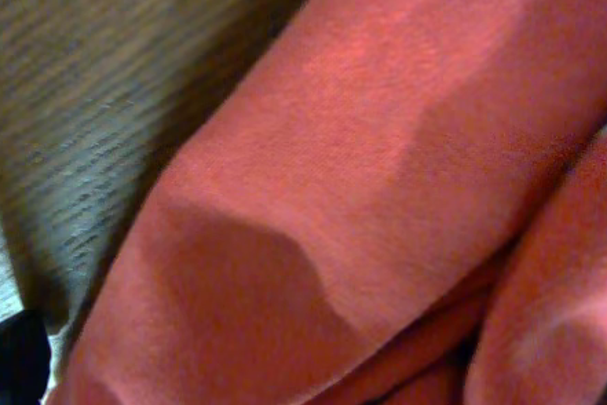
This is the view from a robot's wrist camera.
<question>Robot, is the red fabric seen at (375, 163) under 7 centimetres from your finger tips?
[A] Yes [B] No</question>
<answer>[A] Yes</answer>
